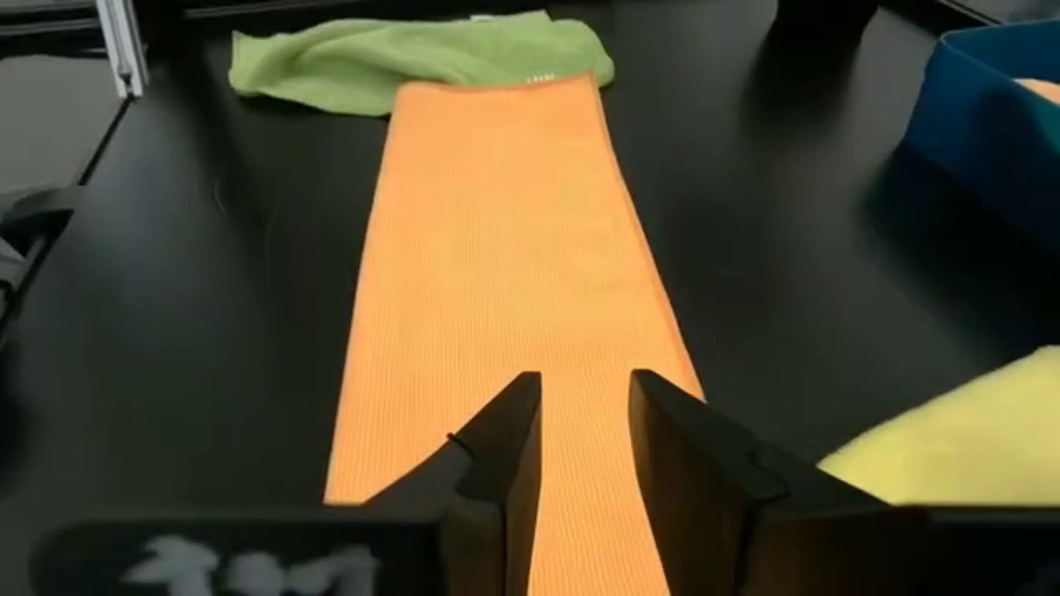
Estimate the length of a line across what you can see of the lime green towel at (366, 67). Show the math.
Physical size ≈ 30.9 cm
Opposite edges: (229, 73), (609, 57)
Size in the image = √((609 - 229)² + (73 - 57)²) = 380 px
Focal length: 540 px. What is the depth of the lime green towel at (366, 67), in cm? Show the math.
Depth = focal length × physical size / size in the image = 540 × 30.9 / 380 = 43.9 cm
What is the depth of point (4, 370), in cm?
25.0
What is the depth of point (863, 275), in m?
0.295
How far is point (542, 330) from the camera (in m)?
0.263
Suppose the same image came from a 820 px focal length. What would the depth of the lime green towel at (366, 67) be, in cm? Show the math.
Depth = focal length × physical size / size in the image = 820 × 30.9 / 380 = 66.7 cm
